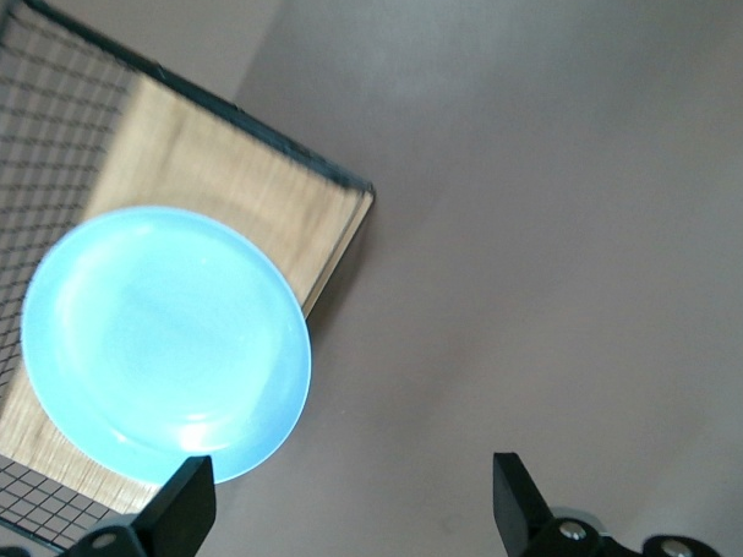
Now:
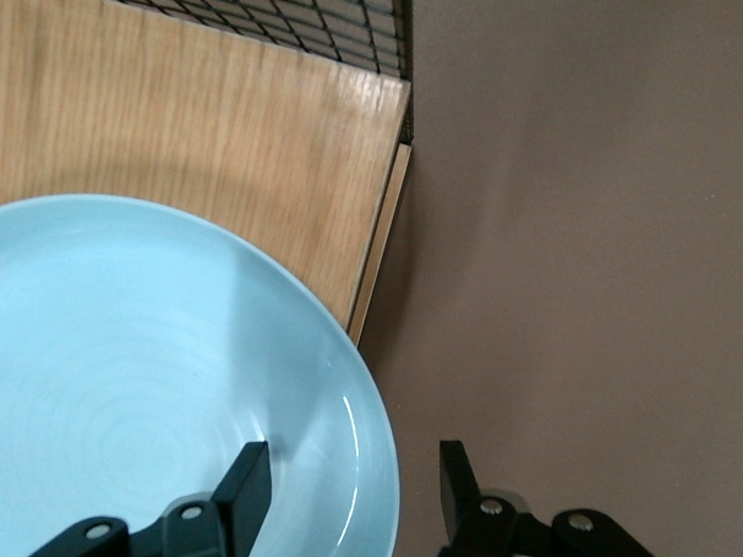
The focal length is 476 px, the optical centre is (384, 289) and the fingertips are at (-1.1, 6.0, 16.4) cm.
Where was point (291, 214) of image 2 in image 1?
[288, 243]
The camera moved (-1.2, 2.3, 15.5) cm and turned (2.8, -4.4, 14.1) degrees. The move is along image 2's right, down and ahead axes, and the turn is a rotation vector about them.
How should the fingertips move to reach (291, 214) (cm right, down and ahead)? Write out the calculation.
Match in image 1: (288, 243)
Lens distortion: small
Corrected for the turn = (288, 243) rotated by (-2.8, 4.4, -14.1) degrees = (320, 287)
Parallax in y = 287 - 214 = 73 px
Pixels from centre = 287 - 289 = -2 px
Depth = (focal length * move down - pixels from centre * move ahead) / parallax = (476 * 2.3 - (-2) * 15.5) / 73 = (1094.8 - (-31)) / 73 = 1125.8 / 73 = 15.4 cm
Right of the camera = (x - centre x) * depth / focal length = (291 - 384) * 15.4 / 476 = -3.0 cm
Down from the camera = (y - centre y) * depth / focal length = (214 - 289) * 15.4 / 476 = -2.4 cm
Offset = (right, down, depth) - fingertips = (-3.0, -2.4, 15.4) - (-1.1, 6.0, 16.4) = (-1.9, -8.4, -1.0) cm
Between the fingers? no
